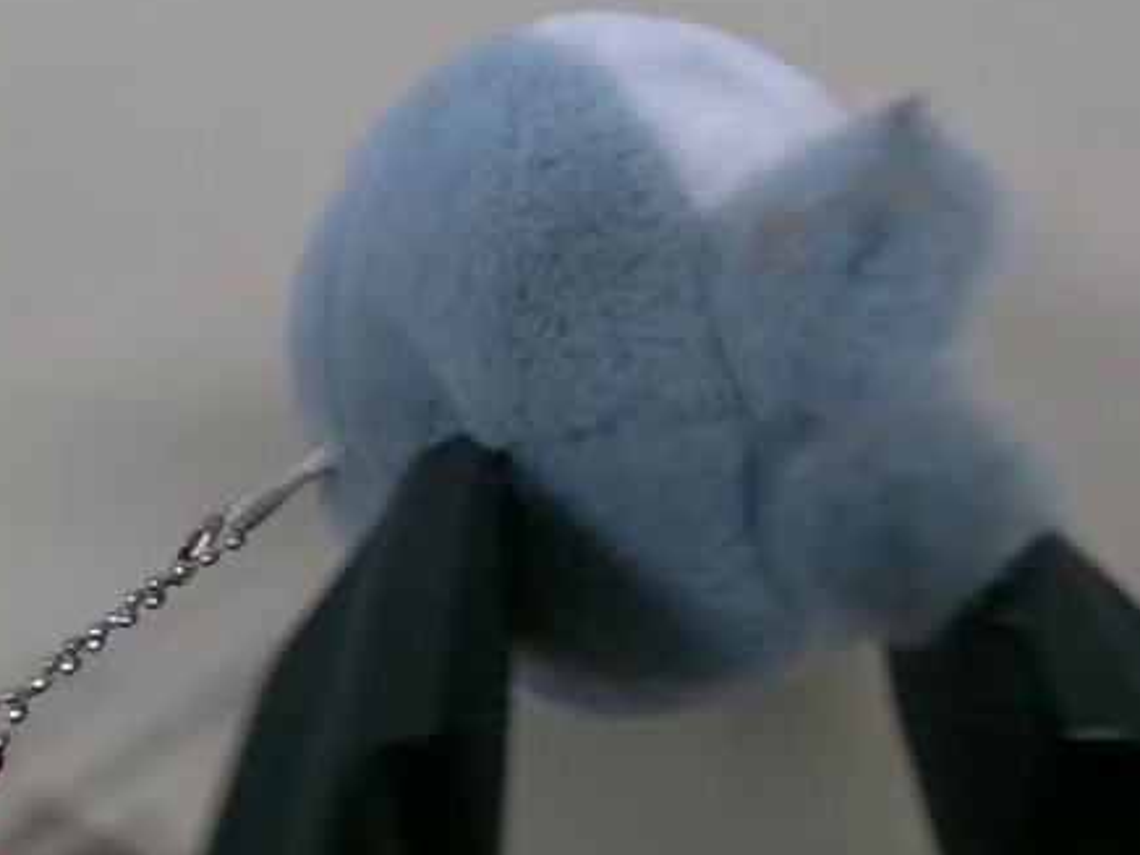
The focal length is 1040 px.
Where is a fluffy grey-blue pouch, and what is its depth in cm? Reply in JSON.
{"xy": [615, 254], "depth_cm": 8.0}
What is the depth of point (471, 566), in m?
0.073
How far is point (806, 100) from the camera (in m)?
0.092
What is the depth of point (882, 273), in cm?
6.7
